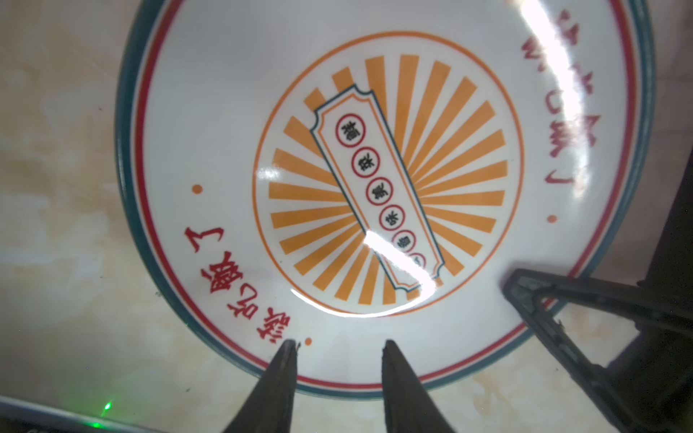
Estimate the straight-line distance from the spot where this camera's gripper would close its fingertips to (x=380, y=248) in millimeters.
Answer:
48

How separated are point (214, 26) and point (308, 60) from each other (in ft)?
0.106

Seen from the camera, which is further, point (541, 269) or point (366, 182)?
point (541, 269)

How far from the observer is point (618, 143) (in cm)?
11.0

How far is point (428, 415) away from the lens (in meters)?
0.060

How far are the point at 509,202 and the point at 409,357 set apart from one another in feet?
0.303

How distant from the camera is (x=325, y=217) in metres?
0.110

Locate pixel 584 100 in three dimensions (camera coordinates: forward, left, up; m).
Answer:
(0.105, -0.107, 0.047)

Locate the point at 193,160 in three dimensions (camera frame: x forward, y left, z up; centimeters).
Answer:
(9.3, 5.5, 2.0)

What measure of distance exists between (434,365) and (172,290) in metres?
0.140

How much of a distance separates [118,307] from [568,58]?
0.224 metres

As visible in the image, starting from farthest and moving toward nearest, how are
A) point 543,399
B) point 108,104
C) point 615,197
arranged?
point 543,399, point 615,197, point 108,104

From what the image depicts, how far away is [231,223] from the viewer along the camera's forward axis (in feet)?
0.337

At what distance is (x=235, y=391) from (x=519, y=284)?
0.164 m

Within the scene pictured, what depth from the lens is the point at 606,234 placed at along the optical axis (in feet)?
0.401

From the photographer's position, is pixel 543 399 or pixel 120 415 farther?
pixel 543 399

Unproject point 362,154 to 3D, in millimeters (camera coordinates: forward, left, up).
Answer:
(104, -11, 25)

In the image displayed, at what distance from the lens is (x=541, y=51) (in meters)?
0.098

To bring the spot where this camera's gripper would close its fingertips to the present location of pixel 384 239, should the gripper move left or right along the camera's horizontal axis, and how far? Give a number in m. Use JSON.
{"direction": "right", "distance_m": 0.023}

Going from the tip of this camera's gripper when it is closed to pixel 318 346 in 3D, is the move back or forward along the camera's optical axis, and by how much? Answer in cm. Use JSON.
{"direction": "forward", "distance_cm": 3.1}

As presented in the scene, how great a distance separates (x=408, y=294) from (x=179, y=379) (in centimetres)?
13.1

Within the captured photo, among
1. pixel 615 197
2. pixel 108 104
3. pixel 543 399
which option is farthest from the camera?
pixel 543 399

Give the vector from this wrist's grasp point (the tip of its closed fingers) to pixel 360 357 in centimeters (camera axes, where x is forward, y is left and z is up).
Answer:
(3.6, -1.2, -2.2)

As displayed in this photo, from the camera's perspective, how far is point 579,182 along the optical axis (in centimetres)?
11.5

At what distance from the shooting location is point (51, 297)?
108mm

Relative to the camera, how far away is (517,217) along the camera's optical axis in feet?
0.393

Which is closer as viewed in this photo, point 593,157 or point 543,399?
point 593,157
